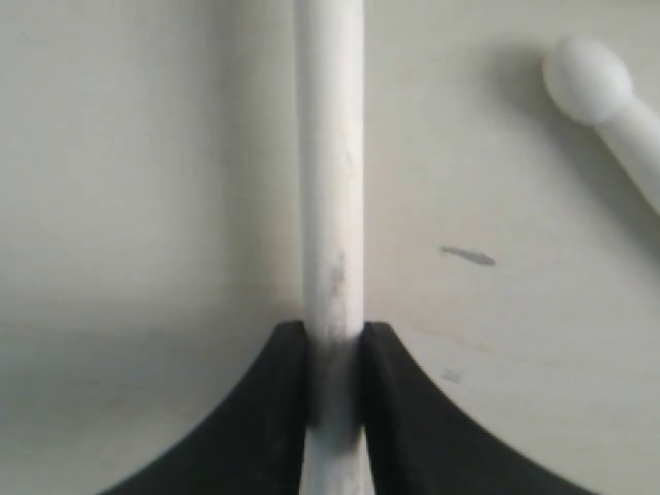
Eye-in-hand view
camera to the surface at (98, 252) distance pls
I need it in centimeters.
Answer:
It's 13.6 centimeters away.
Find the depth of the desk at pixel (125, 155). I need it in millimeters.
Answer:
Depth: 129 millimeters.
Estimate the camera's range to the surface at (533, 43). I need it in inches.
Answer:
About 4.5 inches from the camera.
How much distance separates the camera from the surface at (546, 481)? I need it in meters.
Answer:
The depth is 0.060 meters.
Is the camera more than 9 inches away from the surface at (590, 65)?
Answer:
No.
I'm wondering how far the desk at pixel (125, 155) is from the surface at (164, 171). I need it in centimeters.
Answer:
That's roughly 1.1 centimeters.
